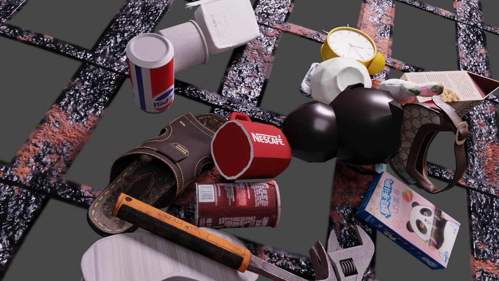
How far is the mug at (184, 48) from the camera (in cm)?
67.5
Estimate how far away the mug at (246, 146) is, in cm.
56.4
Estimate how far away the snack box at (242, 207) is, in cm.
53.5
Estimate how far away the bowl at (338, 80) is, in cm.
67.3
